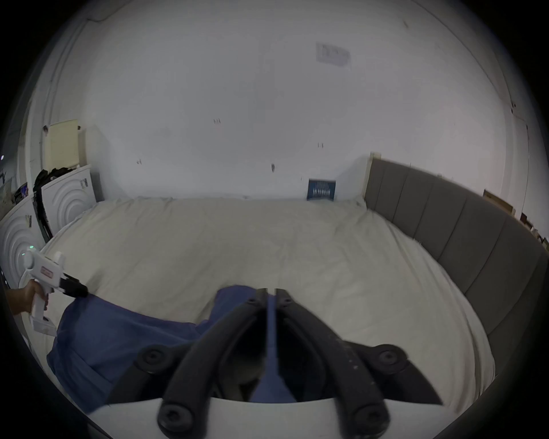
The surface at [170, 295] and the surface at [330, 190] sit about 978 millimeters from each other.
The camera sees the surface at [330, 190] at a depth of 983 millimeters.
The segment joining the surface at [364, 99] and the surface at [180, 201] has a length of 1278 millimeters.
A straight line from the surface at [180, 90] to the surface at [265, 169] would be 772 millimeters long.
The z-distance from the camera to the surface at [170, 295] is 304 millimeters.
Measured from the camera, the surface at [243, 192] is 990 millimeters away.
